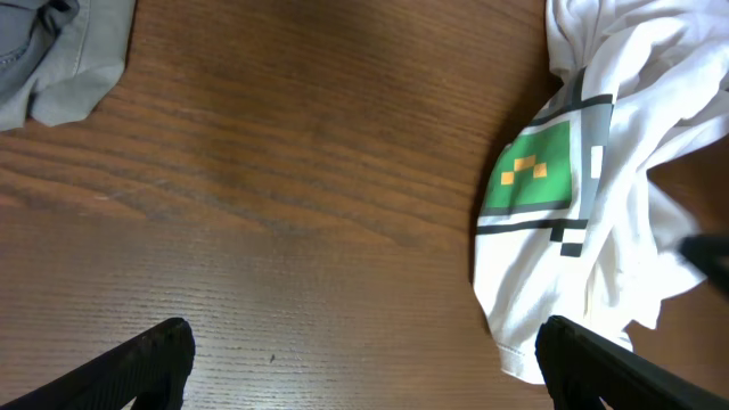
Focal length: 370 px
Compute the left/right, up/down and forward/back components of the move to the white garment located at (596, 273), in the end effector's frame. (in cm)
Right 15.1 centimeters, down 7.5 centimeters and forward 12.7 centimeters

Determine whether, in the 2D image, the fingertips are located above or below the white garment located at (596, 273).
Below

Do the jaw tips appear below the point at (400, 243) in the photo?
Yes

